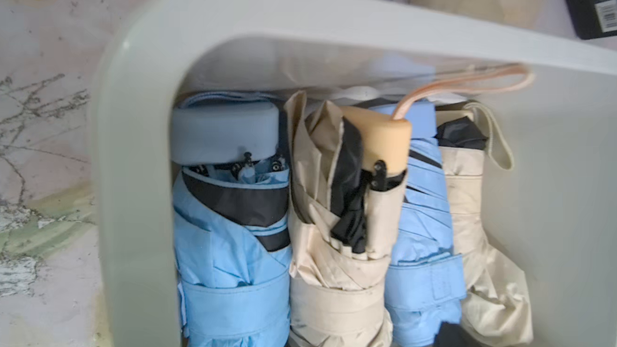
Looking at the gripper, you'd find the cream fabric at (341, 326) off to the right in this shot.
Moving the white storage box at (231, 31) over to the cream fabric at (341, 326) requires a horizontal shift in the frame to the right.
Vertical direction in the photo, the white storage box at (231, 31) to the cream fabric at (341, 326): down.
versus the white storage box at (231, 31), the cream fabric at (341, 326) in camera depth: farther
